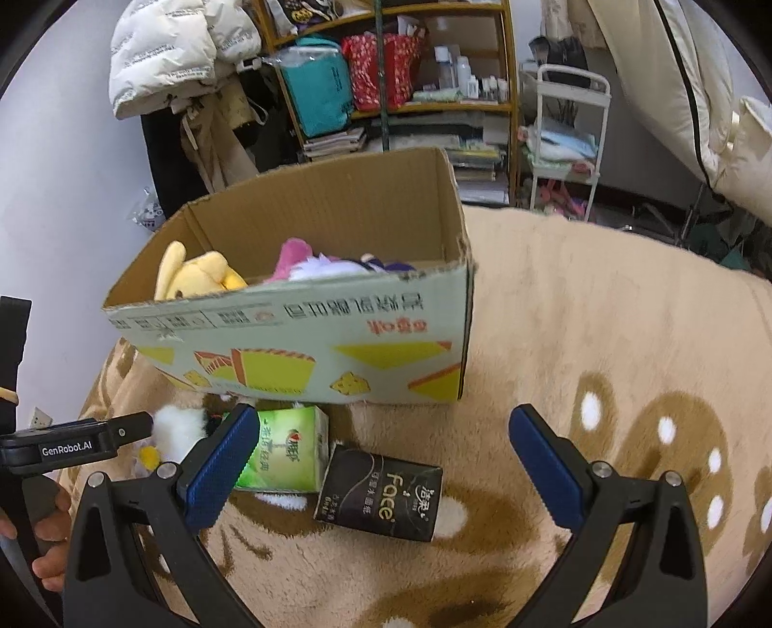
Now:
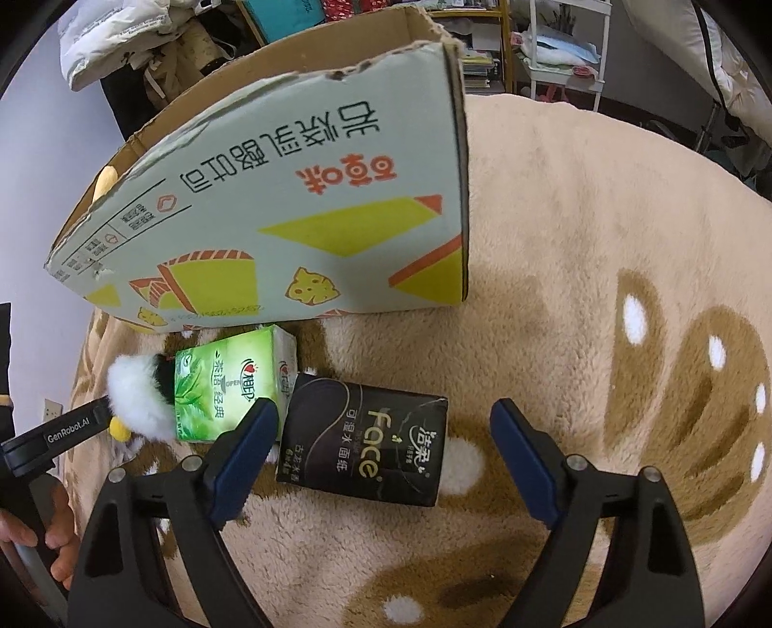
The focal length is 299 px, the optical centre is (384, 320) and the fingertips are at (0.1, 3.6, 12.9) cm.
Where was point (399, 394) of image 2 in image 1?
[408, 464]
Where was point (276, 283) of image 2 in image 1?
[325, 378]
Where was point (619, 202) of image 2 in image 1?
[590, 314]
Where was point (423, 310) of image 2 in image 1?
[427, 405]
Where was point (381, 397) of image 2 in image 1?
[396, 465]
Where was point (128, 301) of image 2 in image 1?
[182, 362]
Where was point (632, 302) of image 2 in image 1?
[591, 397]
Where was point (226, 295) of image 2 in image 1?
[280, 379]
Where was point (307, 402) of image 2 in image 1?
[342, 465]
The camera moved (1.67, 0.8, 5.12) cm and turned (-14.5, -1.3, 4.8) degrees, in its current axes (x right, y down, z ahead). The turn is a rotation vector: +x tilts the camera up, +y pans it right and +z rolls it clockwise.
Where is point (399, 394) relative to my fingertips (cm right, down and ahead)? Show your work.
In image 1: (408, 464)
Lens distortion: too large to triangulate
Depth by eye ≈ 11.6 cm
Right of the camera = (x - centre x) * depth / focal length = (399 - 384) * 11.6 / 299 = 0.6 cm
Down from the camera = (y - centre y) * depth / focal length = (394 - 320) * 11.6 / 299 = 2.9 cm
Offset = (right, down, depth) - fingertips = (0.6, 2.9, 11.6) - (0.1, 3.6, 12.9) = (0.5, -0.7, -1.3) cm
Would closing now pinch that exact spot? maybe
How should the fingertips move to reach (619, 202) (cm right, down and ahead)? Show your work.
In image 1: (590, 314)
Lens distortion: too large to triangulate
Depth by eye ≈ 14.2 cm
Right of the camera ≈ 15.8 cm
Down from the camera ≈ -7.9 cm
Offset = (right, down, depth) - fingertips = (15.8, -7.9, 14.2) - (0.1, 3.6, 12.9) = (15.7, -11.5, 1.3) cm
Would closing now pinch that exact spot? no
